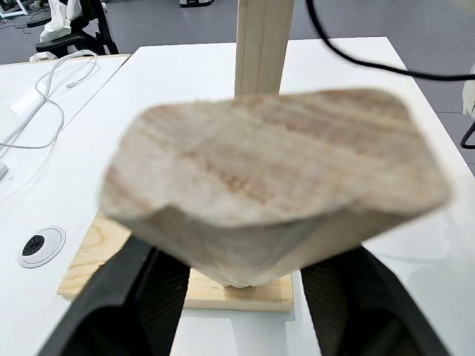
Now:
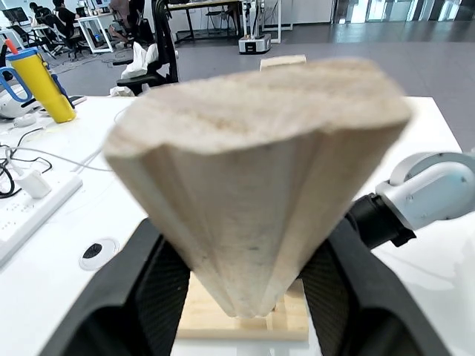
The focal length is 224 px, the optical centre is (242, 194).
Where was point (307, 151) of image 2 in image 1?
moved
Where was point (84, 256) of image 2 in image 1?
[24, 253]
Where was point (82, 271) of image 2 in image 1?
[24, 269]
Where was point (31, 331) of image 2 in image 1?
out of view
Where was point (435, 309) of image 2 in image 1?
[407, 244]
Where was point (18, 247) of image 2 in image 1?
out of view
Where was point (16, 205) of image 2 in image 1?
out of view
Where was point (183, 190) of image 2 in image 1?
moved
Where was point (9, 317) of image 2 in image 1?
out of view
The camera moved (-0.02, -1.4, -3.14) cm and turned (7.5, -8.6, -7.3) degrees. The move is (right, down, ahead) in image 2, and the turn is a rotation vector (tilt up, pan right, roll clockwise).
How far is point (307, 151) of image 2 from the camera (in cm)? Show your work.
In image 1: it moved, so can't triangulate
Depth by eye ~ 4.1 cm
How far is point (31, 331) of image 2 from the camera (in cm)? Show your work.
In image 1: out of view, so can't triangulate
Depth by eye ~ 27.6 cm
